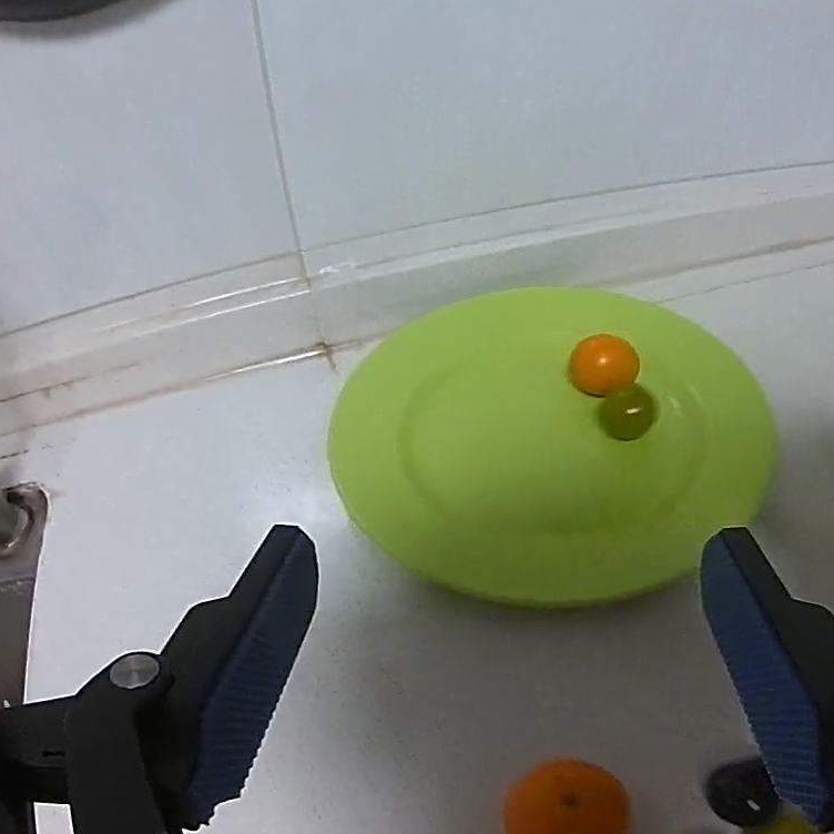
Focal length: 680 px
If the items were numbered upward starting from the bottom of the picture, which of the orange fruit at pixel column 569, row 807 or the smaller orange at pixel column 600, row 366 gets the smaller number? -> The orange fruit
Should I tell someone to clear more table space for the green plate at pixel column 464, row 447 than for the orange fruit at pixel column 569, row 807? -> Yes
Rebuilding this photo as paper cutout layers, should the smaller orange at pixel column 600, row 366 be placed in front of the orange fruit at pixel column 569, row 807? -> No
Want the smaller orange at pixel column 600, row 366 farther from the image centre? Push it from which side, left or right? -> Left
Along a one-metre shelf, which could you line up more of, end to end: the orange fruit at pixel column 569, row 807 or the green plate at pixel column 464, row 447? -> The orange fruit
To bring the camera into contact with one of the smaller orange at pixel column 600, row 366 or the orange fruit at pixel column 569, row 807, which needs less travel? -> The orange fruit
